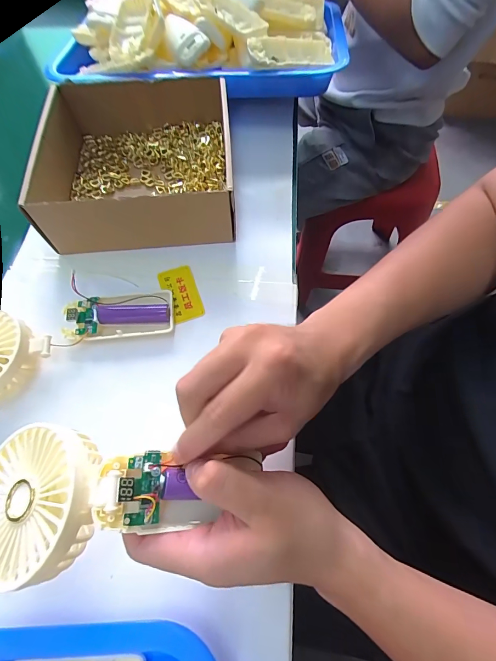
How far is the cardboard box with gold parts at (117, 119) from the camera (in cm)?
39.6
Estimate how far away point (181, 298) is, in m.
0.355
